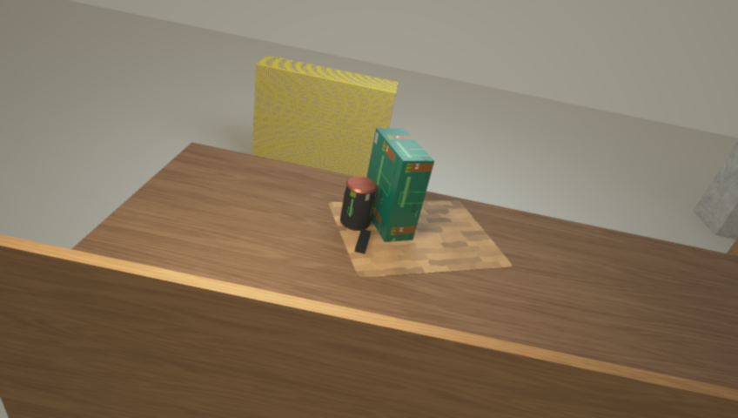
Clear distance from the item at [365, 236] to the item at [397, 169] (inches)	0.9 inches
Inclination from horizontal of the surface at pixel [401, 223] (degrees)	90°
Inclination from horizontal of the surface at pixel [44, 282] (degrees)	90°
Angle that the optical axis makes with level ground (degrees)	32°
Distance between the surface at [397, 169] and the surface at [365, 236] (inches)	6.9 inches
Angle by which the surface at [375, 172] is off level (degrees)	90°
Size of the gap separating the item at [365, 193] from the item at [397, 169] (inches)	0.3 inches
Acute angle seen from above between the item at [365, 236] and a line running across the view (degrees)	80°
